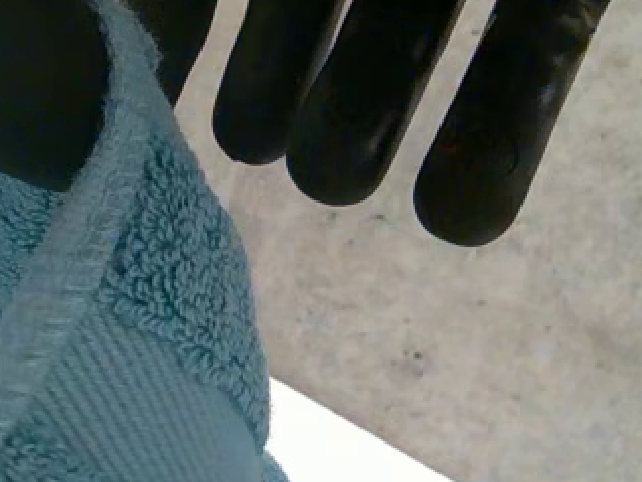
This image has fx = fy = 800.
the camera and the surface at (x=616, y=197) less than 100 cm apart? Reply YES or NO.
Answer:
YES.
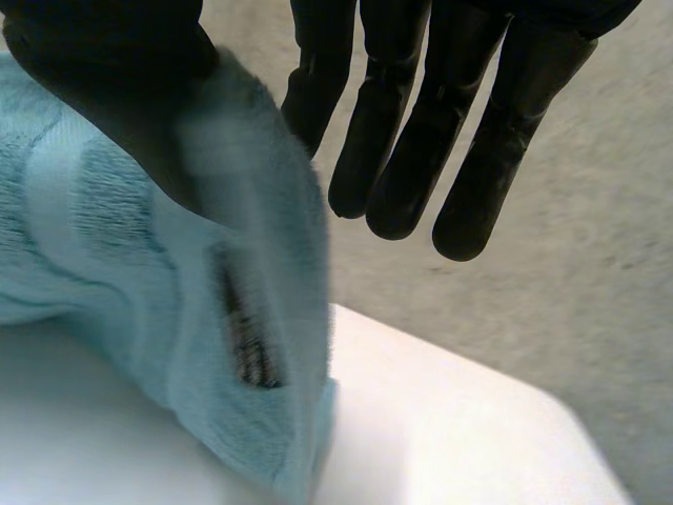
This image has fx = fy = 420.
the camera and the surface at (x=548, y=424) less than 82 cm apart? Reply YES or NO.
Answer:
YES.
